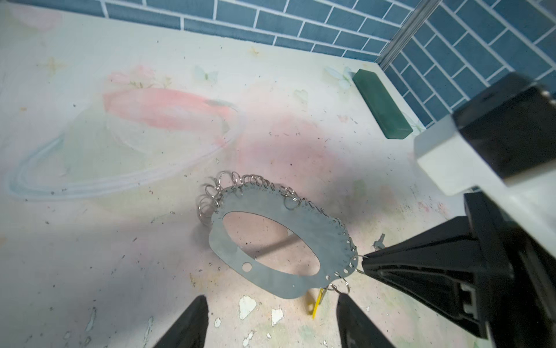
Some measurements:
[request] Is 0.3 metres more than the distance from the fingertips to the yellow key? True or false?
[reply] True.
